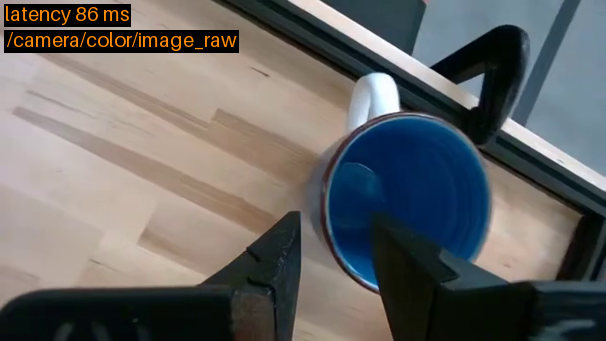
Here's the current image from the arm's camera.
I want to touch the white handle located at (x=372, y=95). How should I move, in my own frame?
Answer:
0.024m to the right, then 0.036m up, then 0.074m forward.
